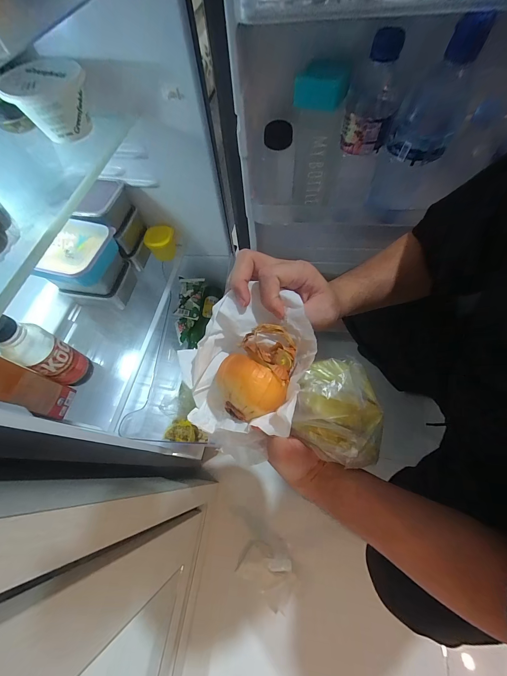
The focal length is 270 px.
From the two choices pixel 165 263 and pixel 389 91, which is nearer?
pixel 389 91

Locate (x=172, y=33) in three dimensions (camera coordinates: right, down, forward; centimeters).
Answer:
(-10.1, -38.1, 34.0)

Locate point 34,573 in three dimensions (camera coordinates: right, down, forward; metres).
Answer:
(-0.131, 0.141, 0.162)

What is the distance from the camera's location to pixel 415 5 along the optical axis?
0.809 feet

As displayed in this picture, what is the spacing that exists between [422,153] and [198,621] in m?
0.907

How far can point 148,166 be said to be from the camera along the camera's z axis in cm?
52.0

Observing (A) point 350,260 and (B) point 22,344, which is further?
(A) point 350,260

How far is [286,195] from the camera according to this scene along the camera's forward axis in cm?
49.3

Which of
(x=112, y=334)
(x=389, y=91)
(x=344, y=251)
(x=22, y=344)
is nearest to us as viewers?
(x=389, y=91)

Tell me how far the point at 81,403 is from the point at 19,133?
544 mm

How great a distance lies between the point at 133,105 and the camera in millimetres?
420

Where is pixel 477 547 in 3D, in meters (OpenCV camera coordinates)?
(0.224, 0.210, 0.272)

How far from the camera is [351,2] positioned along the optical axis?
247 millimetres

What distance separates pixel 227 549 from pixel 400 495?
19.91 inches

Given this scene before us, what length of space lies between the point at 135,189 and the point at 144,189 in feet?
0.066

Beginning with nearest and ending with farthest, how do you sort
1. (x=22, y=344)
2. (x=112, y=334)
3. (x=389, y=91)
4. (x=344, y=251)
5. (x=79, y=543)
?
(x=79, y=543) < (x=389, y=91) < (x=22, y=344) < (x=344, y=251) < (x=112, y=334)

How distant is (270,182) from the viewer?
462 mm

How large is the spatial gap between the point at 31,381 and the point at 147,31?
0.522 m

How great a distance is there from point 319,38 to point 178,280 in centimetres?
56.1

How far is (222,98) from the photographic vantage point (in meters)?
0.380

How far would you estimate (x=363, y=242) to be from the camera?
0.611 m

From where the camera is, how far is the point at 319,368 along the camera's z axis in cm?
28.2

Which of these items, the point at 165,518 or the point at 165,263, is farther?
the point at 165,263
